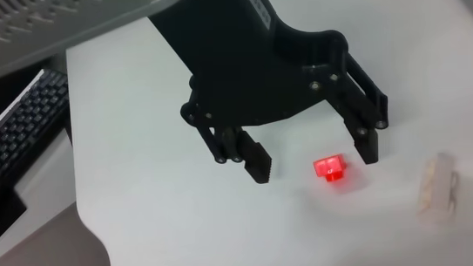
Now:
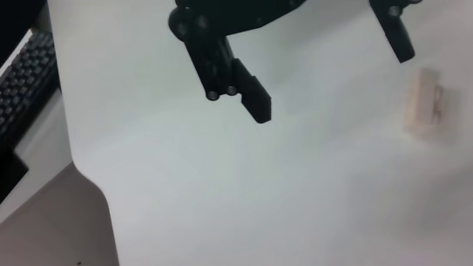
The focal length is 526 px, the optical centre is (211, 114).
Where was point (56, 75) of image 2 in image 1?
[63, 115]
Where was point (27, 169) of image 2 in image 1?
[25, 208]
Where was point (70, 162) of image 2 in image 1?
[69, 205]
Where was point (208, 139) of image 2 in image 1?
[217, 203]
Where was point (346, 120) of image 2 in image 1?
[359, 198]
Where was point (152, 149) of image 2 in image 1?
[160, 207]
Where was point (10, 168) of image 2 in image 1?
[7, 206]
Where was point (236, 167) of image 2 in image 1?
[244, 234]
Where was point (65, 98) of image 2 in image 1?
[75, 146]
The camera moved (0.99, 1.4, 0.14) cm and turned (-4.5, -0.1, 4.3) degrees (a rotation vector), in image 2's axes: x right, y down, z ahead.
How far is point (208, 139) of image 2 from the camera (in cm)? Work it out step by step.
Same point in image 1: (217, 203)
Lens distortion: small
Corrected for the turn = (217, 203) rotated by (4.5, 0.1, -4.3) degrees = (223, 160)
Shift in y = 160 − 139 = 21 px
Pixels from centre = 160 − 114 = 46 px
Depth = (focal length × move down − pixels from centre × move ahead) / shift = (526 × 1.4 − 46 × 0.14) / 21 = (736.4 − 6.44) / 21 = 729.96 / 21 = 34.8 cm
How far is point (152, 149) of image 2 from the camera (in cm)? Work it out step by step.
Same point in image 1: (160, 207)
Lens distortion: small
Corrected for the turn = (160, 207) rotated by (4.5, 0.1, -4.3) degrees = (167, 168)
Shift in y = 168 − 149 = 19 px
Pixels from centre = 168 − 114 = 54 px
Depth = (focal length × move down − pixels from centre × move ahead) / shift = (526 × 1.4 − 54 × 0.14) / 19 = (736.4 − 7.56) / 19 = 728.84 / 19 = 38.4 cm
